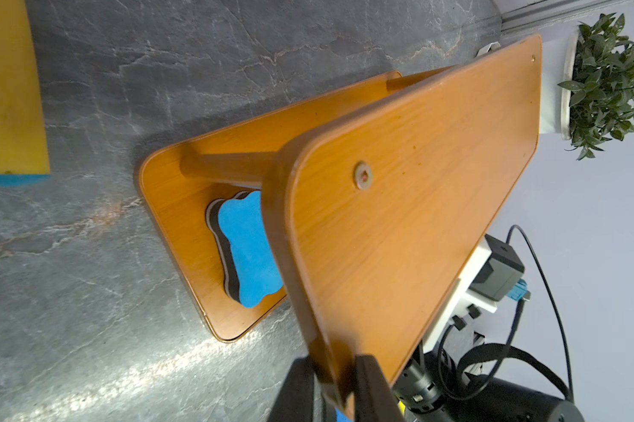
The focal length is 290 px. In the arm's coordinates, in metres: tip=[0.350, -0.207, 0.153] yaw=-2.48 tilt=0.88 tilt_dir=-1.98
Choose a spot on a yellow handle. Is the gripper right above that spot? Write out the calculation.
Yellow handle: pixel (1, 124)
Going straight down, the gripper lands at: (181, 281)
Error right in the picture ≈ -0.071 m
Error up in the picture ≈ 0.080 m
Picture right, in the arm's axes = (cos(yaw), sin(yaw)) = (cos(-2.48), sin(-2.48)) = (-0.789, -0.614)
Picture up, in the arm's axes = (-sin(yaw), cos(yaw)) = (0.614, -0.789)
Move = error right × picture right + error up × picture up = -0.071 × (-0.789, -0.614) + 0.080 × (0.614, -0.789) = (0.105, -0.020) m
New position = tip + move = (0.350, -0.207) + (0.105, -0.020) = (0.455, -0.227) m
Distance to move = √(0.105² + (-0.020)²) = 0.107 m
Lined up (within 0.02 m)? 0.107 ≥ 0.02, so no
